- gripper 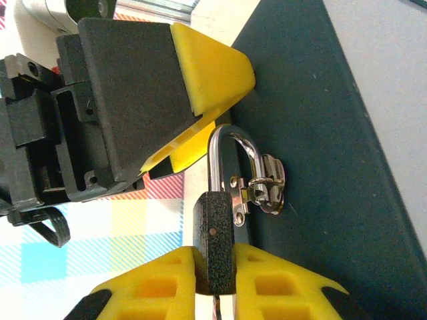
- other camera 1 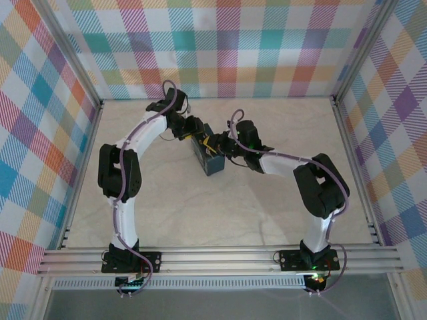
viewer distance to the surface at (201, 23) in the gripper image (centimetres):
54.5
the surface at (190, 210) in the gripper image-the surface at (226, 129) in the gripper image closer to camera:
surface at (226, 129) in the gripper image
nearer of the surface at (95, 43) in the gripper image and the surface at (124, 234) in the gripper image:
surface at (95, 43) in the gripper image
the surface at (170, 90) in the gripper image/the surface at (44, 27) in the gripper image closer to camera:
surface at (170, 90) in the gripper image
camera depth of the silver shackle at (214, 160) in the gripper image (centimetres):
9.3
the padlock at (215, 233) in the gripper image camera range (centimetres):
7.4
